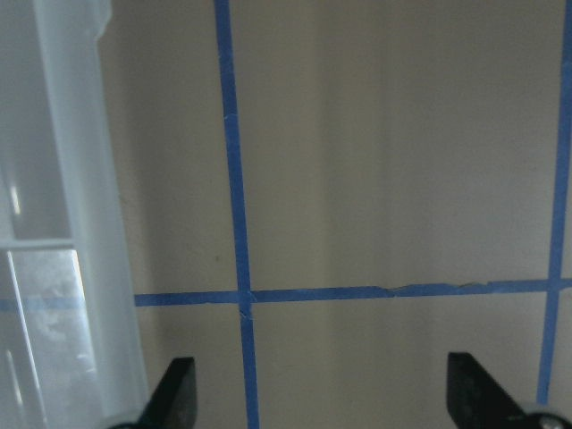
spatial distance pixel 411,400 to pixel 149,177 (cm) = 27.6
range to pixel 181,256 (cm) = 31.7
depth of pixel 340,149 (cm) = 30.0
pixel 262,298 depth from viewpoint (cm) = 32.4
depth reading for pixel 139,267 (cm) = 31.9
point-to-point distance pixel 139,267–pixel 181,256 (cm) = 3.4
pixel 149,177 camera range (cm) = 30.4
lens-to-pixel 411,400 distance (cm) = 34.4
